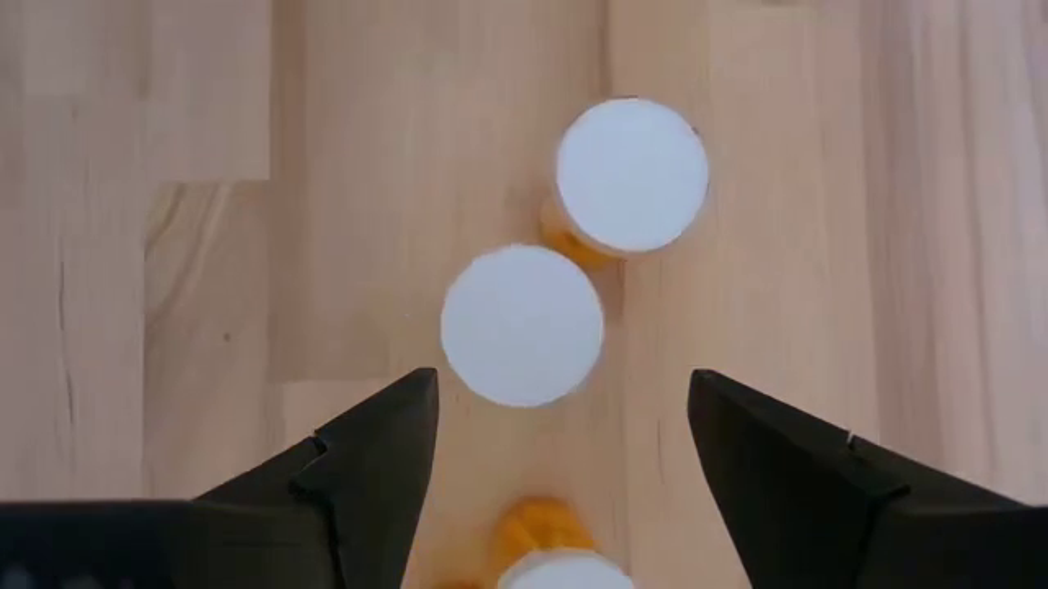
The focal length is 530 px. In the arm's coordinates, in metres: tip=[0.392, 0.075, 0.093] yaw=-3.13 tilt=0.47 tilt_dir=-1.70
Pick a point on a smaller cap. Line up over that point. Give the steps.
Smaller cap: at (521, 318)
Going straight down, the gripper lands at: (550, 378)
Error right in the picture ≈ -0.008 m
Error up in the picture ≈ 0.016 m
Picture right, in the arm's axes = (cos(yaw), sin(yaw)) = (cos(-3.13), sin(-3.13)) = (-1.000, -0.012)
Picture up, in the arm's axes = (-sin(yaw), cos(yaw)) = (0.012, -1.000)
Move = error right × picture right + error up × picture up = -0.008 × (-1.000, -0.012) + 0.016 × (0.012, -1.000) = (0.008, -0.016) m
Goal = tip + move = (0.392, 0.075) + (0.008, -0.016) = (0.400, 0.059) m
Distance to move = √(0.008² + (-0.016)²) = 0.018 m
Lined up already (within 0.02 m)? 0.018 < 0.02, so yes
